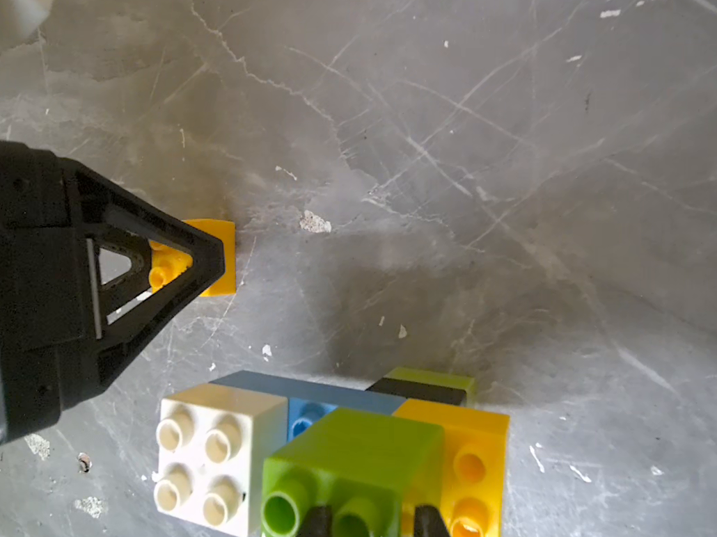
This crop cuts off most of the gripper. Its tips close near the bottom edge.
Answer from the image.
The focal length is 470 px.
- Tell me how far the end effector's fingertips are from the yellow brick near (x=473, y=472).
- About 3.0 cm from the yellow brick near (x=473, y=472).
- Where is the white brick near (x=213, y=466) left-right relative to the gripper fingers, and how far?
- 4.2 cm to the left, more or less.
- How far does the arm still need to advance before the fingertips are even with the white brick near (x=213, y=466)?
- Approximately 2.5 cm.
